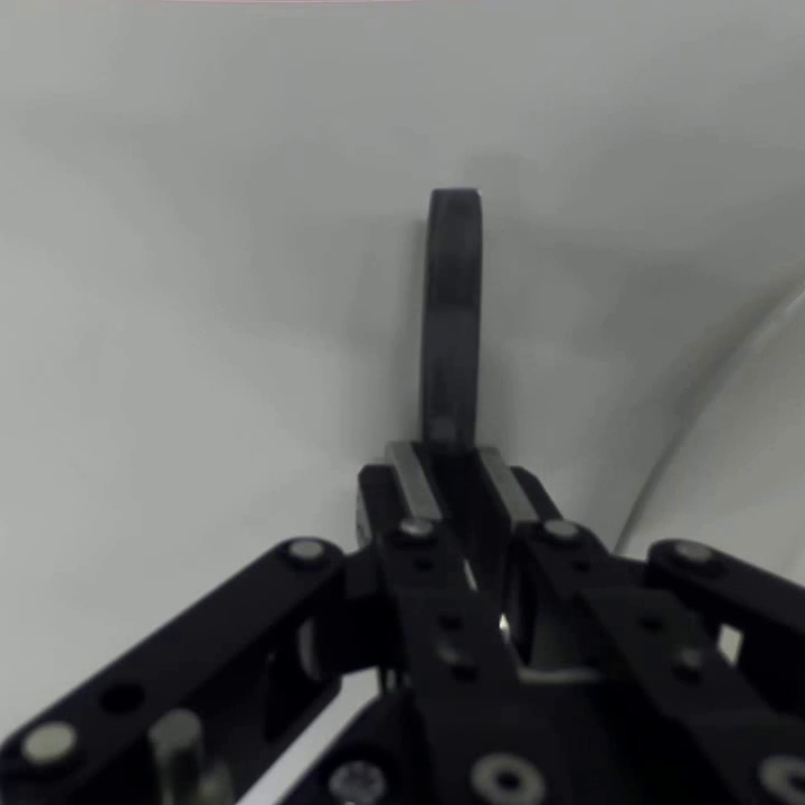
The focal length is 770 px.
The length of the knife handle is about 5.3 centimeters.
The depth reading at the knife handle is 15.7 centimeters.
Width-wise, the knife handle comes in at 1.2 centimeters.
